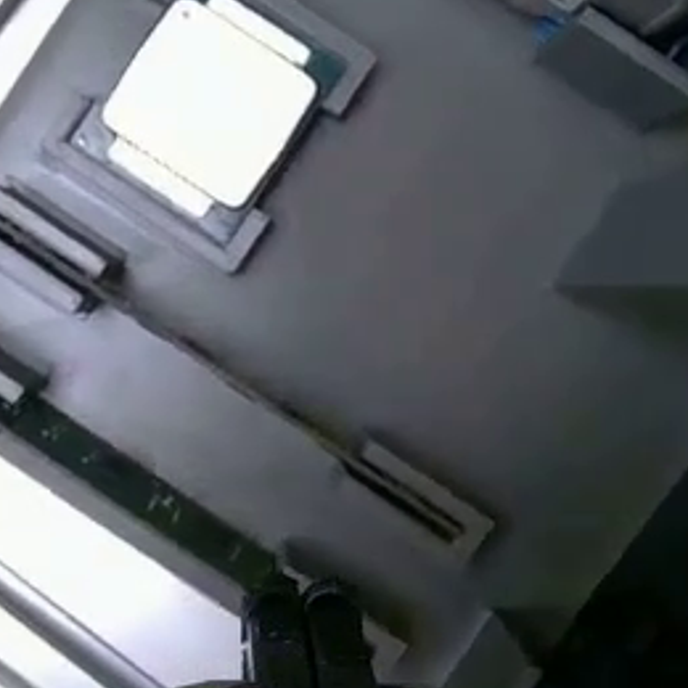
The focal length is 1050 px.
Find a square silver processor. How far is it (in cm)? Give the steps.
Pixel: (215, 93)
Edge pixels: (152, 188), (266, 22)
Size in the image = √((266 − 152)² + (188 − 22)²) = 201 px
True size ≈ 4.9 cm
Depth = focal length × true size ÷ size in the image = 1050 × 4.9 ÷ 201 = 25.6 cm
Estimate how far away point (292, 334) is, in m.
0.266
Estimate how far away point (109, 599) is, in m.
0.277
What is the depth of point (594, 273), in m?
0.238
